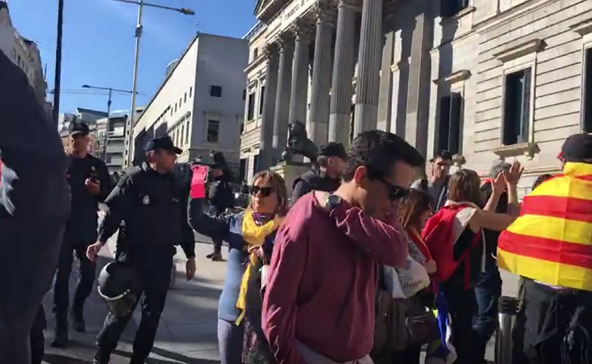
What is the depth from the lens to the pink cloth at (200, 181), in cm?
585.9
